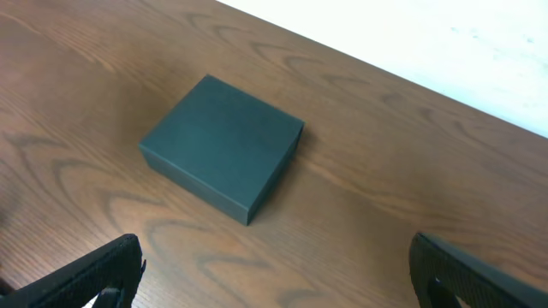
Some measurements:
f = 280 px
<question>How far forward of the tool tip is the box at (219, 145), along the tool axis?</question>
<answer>324 millimetres.</answer>
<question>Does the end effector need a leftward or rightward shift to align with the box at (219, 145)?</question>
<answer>Left.</answer>
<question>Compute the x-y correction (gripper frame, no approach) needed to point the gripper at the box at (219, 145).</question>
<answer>Left 83 millimetres; down 98 millimetres.</answer>
